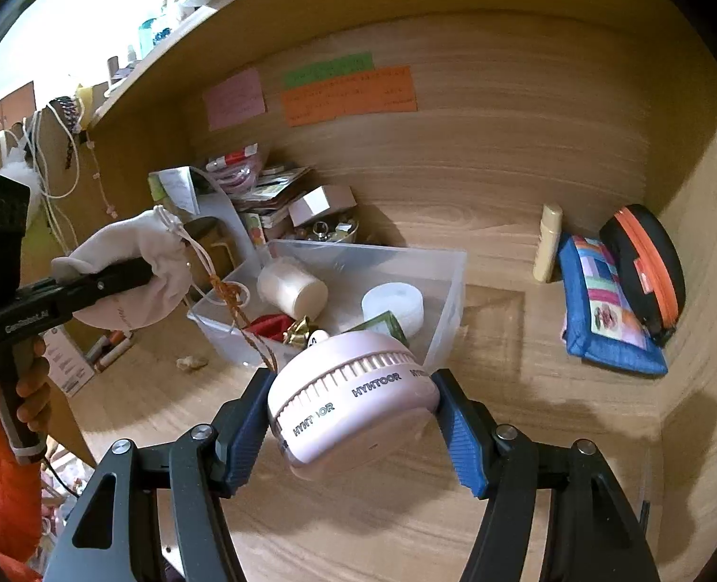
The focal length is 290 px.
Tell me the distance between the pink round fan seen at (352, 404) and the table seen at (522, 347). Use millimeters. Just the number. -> 254
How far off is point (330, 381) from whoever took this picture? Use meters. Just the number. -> 0.082
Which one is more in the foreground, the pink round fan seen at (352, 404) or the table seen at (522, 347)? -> pink round fan
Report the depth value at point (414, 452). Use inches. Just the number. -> 8.0
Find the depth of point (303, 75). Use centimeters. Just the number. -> 33.3
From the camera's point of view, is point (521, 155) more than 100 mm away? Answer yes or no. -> yes
